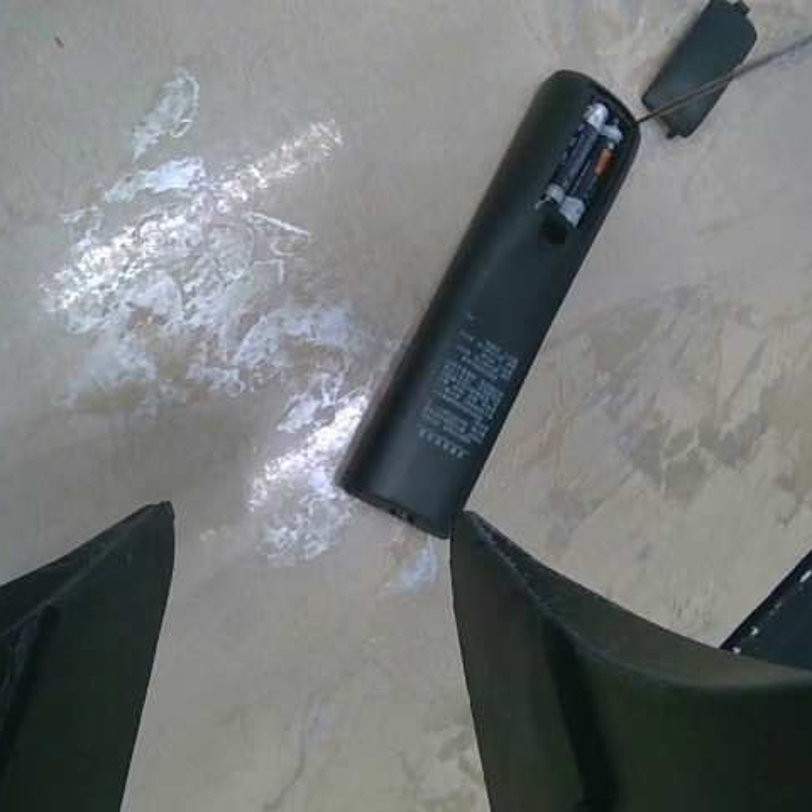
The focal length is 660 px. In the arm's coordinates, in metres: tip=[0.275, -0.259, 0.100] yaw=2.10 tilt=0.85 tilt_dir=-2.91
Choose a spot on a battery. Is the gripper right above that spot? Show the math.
Battery: pixel (574, 207)
Going straight down, the gripper lands at: (240, 472)
Offset right in the image ≈ 0.122 m
Offset up in the image ≈ 0.097 m
Image right, in the arm's axes = (cos(yaw), sin(yaw)) = (cos(2.10), sin(2.10)) = (-0.505, 0.863)
Image up, in the arm's axes = (-sin(yaw), cos(yaw)) = (-0.863, -0.505)
Move = offset right · image right + offset up · image up = 0.122 · (-0.505, 0.863) + 0.097 · (-0.863, -0.505) = (-0.145, 0.056) m
Target = tip + move = (0.275, -0.259) + (-0.145, 0.056) = (0.130, -0.203) m
Distance to move = √((-0.145)² + 0.056²) = 0.155 m
Lined up (within 0.02 m)? 0.155 ≥ 0.02, so no
